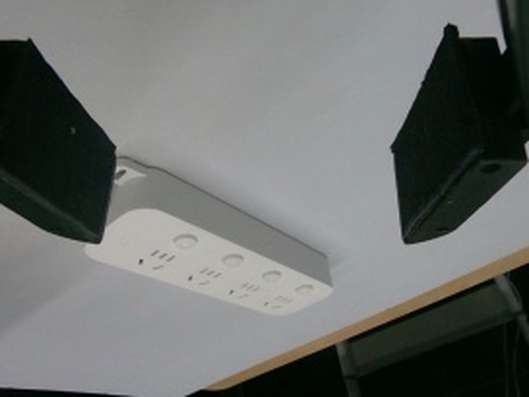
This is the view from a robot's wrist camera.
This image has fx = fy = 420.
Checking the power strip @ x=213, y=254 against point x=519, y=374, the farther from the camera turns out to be point x=519, y=374.
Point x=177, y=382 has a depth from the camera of 66.2 cm.
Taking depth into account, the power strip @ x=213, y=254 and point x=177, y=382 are 45.6 cm apart.
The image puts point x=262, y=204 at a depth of 30.9 cm.
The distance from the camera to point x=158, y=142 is 24.7 cm.
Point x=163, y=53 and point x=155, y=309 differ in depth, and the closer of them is point x=163, y=53.
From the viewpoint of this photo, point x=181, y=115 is 23.3 cm away.
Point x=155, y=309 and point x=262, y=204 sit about 19.5 cm from each other.
